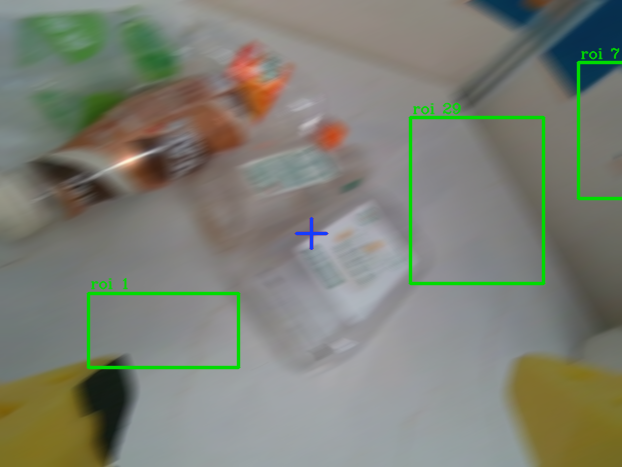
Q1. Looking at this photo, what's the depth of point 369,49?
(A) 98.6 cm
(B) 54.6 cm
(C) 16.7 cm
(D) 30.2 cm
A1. B

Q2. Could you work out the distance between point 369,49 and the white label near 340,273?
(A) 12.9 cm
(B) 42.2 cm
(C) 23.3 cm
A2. B

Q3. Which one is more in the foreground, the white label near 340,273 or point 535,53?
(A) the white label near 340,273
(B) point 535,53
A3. A

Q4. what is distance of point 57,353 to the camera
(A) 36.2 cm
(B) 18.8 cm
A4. B

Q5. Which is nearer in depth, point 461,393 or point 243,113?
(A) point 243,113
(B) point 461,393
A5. A

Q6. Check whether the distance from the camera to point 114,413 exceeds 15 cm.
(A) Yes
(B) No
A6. B

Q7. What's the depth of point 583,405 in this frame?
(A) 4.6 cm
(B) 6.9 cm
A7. B

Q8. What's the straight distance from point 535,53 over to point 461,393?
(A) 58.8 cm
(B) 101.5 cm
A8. A

